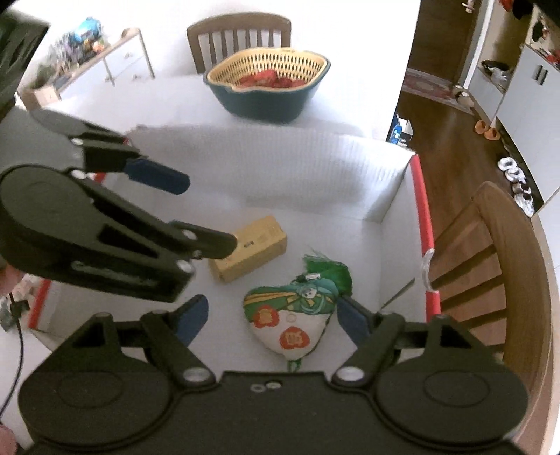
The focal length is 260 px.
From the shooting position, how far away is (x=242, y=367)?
21.2 centimetres

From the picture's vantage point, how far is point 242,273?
25.2 centimetres

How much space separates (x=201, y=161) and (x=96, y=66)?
41.78 inches

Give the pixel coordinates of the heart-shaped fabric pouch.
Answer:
[292, 324]

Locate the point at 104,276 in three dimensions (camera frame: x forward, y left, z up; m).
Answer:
(0.082, 0.064, -0.014)

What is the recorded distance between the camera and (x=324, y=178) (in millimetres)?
242

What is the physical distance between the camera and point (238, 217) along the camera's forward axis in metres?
0.292

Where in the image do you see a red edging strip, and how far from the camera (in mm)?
(422,223), 162 mm

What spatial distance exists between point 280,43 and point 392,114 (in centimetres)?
67.1

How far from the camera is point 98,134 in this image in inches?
5.07

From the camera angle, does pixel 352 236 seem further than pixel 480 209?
No

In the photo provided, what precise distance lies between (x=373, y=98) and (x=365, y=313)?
51.67 inches

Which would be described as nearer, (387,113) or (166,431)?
(166,431)

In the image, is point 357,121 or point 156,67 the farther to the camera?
point 156,67

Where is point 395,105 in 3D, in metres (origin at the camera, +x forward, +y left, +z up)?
(1.093, -0.613, 0.679)

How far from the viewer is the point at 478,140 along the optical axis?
5.084 ft

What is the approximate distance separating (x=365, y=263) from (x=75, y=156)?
262 mm

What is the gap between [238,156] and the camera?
0.237 metres

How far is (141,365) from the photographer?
0.054 metres
